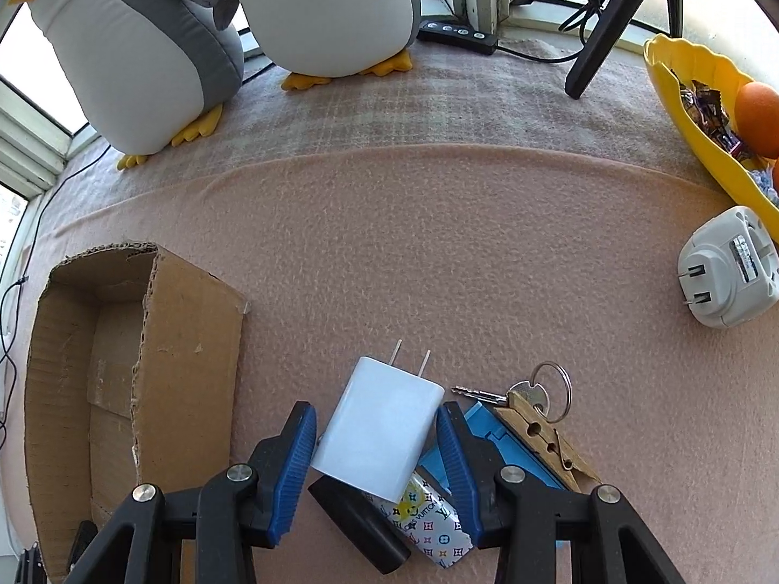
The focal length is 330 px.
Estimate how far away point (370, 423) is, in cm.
11.0
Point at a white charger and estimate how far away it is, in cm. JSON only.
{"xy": [372, 442], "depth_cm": 10.7}
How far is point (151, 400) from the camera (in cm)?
9.6
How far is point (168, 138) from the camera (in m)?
0.226
